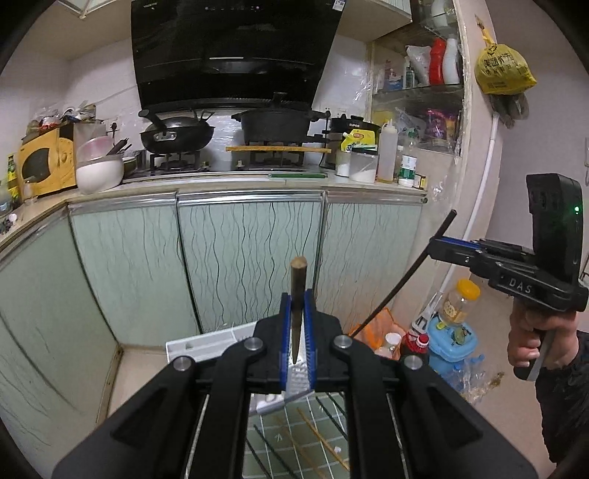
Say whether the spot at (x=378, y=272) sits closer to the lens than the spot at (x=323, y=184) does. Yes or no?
No
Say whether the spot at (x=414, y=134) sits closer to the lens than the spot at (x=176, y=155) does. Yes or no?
Yes
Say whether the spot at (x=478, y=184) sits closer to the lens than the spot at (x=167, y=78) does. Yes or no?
Yes
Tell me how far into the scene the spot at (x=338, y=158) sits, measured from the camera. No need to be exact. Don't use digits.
Thirty-two inches
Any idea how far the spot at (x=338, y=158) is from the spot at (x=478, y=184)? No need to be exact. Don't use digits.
Twenty-two inches
